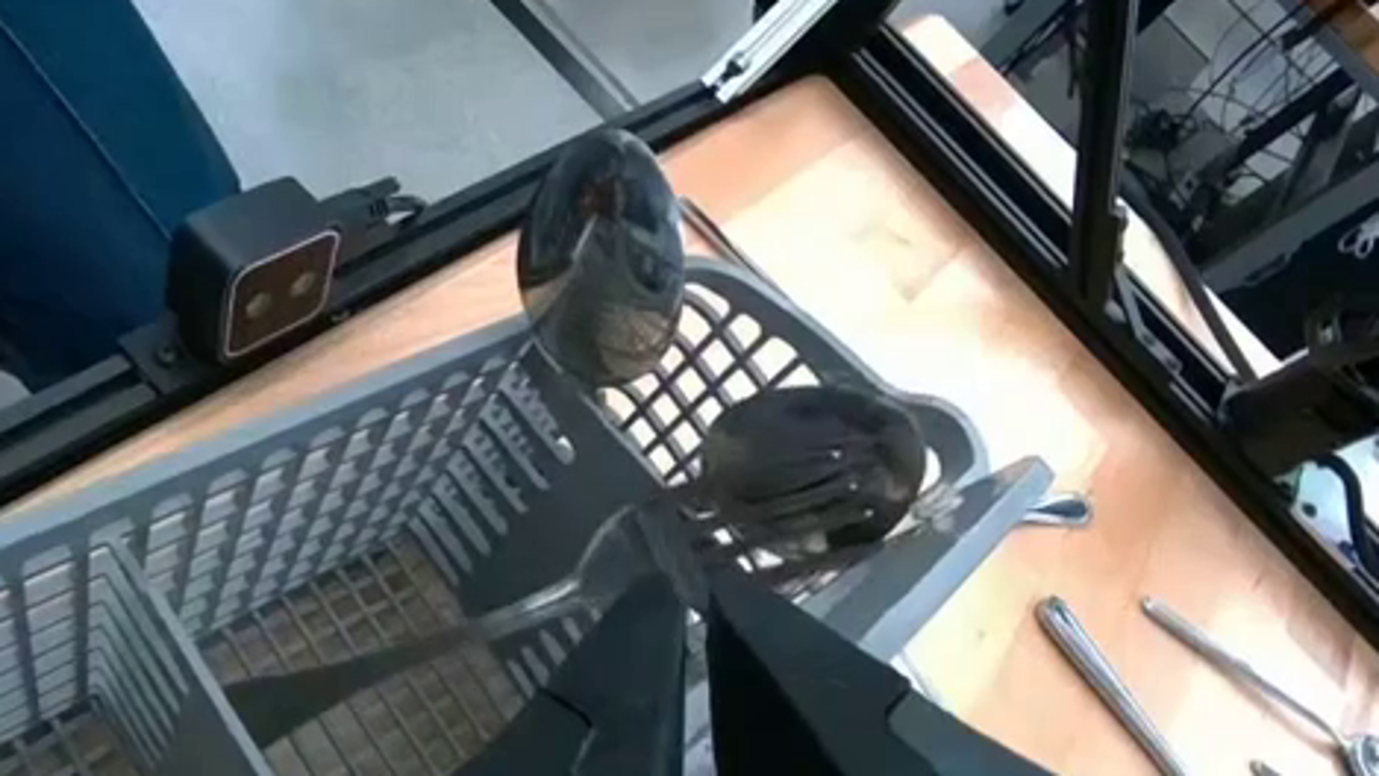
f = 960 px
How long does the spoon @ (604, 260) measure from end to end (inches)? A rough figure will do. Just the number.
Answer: 2
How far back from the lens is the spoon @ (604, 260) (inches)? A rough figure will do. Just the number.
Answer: 8
